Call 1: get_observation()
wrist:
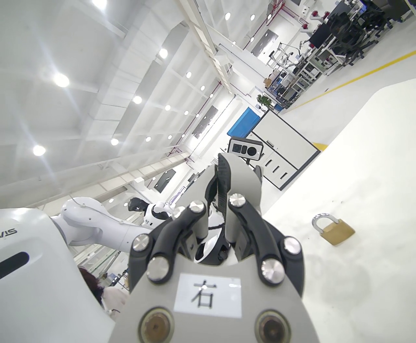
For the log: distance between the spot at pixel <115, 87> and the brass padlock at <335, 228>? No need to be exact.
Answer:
roughly 4.0 metres
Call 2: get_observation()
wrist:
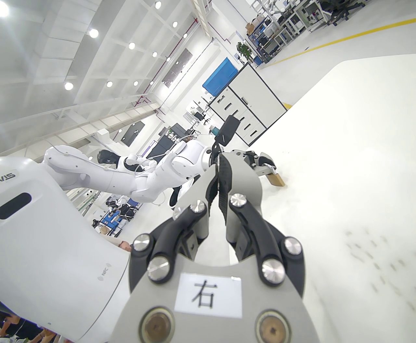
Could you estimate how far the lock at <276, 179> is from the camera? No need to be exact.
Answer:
roughly 0.4 metres
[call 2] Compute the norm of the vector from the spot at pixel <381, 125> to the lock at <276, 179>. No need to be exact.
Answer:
roughly 0.2 metres
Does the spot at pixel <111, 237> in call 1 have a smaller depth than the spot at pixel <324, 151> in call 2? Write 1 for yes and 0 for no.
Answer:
0
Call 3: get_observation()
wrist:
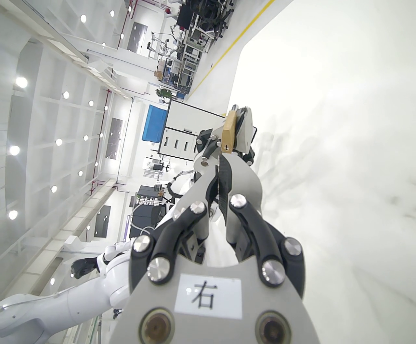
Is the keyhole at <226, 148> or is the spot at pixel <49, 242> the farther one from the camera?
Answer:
the spot at pixel <49, 242>
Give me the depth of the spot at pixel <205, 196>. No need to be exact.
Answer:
roughly 0.1 metres
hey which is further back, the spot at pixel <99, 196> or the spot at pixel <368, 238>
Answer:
the spot at pixel <99, 196>
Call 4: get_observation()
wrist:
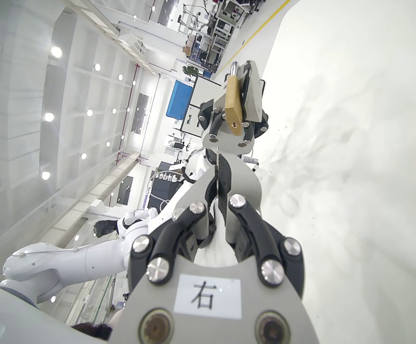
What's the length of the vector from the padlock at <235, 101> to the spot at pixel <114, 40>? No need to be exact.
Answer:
roughly 5.4 metres
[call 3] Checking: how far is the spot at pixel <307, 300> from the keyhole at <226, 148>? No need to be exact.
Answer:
roughly 0.2 metres
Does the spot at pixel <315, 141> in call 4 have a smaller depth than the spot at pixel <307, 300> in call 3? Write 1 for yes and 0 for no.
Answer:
0
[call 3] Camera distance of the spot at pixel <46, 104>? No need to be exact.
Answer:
roughly 3.1 metres
